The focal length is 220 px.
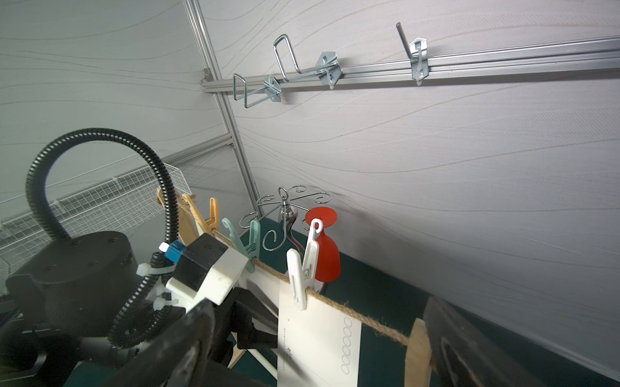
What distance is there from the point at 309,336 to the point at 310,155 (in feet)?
1.739

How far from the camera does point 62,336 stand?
7.77 inches

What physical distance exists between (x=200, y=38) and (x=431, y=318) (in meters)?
0.896

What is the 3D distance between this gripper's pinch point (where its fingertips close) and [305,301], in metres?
0.115

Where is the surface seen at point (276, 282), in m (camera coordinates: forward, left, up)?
(0.222, 0.041, -0.089)

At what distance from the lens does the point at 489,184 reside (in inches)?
16.81

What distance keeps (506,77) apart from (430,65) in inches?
4.47

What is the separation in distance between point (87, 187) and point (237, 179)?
44.5 centimetres

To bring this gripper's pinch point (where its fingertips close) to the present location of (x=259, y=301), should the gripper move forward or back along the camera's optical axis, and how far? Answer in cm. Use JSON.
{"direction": "forward", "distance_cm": 14.3}

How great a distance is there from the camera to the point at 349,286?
70.9 centimetres

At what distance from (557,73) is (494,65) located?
83 millimetres

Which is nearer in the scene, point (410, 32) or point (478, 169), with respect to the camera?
point (410, 32)

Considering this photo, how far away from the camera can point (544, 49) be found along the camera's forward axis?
0.285 metres

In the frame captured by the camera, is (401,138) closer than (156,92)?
Yes

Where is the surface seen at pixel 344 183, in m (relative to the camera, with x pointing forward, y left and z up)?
(0.653, -0.082, 0.017)

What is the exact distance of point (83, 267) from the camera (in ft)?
0.604

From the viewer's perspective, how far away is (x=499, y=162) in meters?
0.400

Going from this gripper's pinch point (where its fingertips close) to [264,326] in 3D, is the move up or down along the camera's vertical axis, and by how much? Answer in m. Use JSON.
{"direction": "down", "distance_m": 0.088}

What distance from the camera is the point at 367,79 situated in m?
0.416

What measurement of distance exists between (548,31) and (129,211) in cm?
97.1

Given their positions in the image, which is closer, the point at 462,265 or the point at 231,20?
the point at 462,265

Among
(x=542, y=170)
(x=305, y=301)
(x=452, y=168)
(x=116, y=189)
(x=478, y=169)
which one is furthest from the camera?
(x=116, y=189)

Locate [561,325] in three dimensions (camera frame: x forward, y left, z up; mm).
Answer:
(458, -515, -270)

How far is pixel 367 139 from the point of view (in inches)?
21.07

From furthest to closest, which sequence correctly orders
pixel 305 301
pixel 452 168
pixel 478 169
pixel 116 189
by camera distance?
pixel 116 189 → pixel 452 168 → pixel 478 169 → pixel 305 301

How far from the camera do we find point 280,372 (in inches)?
8.98

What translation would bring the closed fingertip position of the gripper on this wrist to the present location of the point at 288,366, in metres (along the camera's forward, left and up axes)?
(0.127, 0.030, -0.119)
